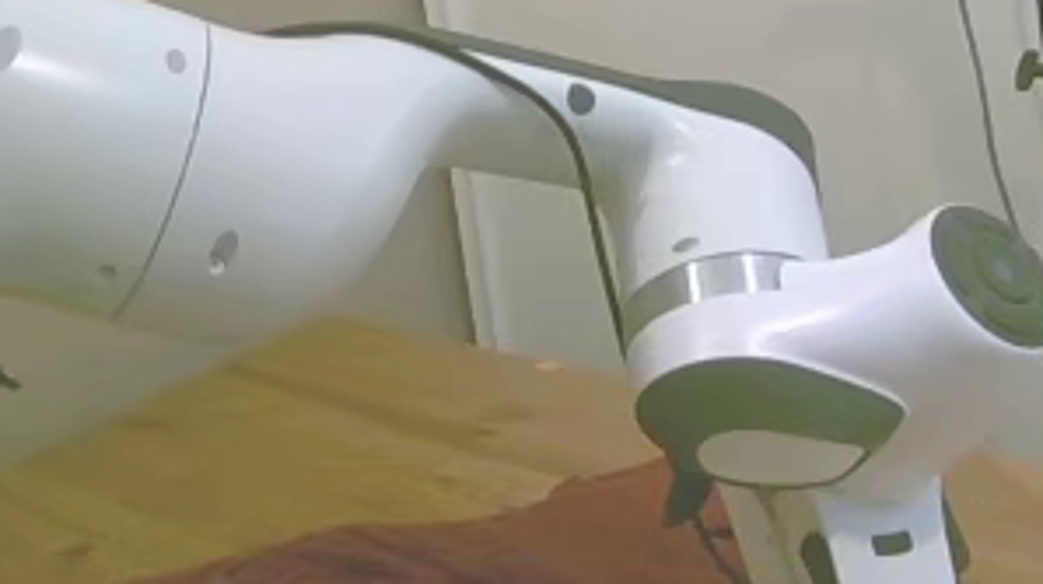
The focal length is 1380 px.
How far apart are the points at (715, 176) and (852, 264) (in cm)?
7.0
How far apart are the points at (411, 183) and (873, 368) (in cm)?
20.7
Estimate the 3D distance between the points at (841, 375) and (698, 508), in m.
0.304
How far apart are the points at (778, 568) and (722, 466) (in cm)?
16.2
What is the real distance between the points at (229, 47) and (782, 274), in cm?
24.3
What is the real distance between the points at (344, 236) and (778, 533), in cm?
35.4
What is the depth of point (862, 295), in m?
0.546
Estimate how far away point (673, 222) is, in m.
0.581
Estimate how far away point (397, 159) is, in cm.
46.2
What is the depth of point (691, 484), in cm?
79.7
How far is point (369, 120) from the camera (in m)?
0.461
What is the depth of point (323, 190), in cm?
43.5
